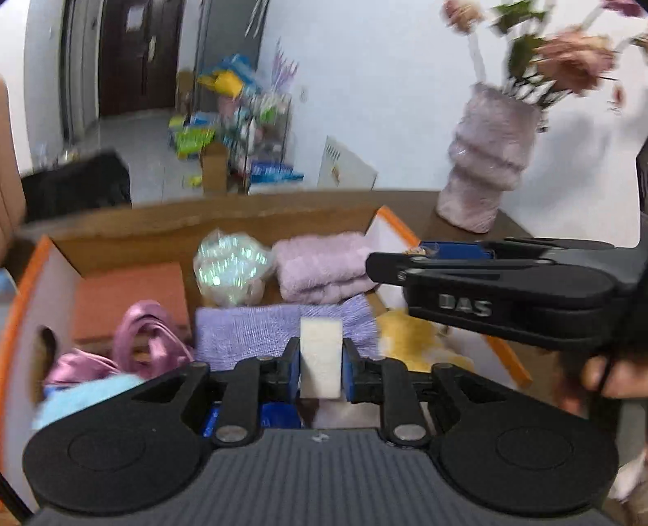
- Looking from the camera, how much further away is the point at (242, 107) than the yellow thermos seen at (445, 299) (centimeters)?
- No yellow thermos in view, so I can't say.
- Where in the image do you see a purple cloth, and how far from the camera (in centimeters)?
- (246, 332), 20 cm
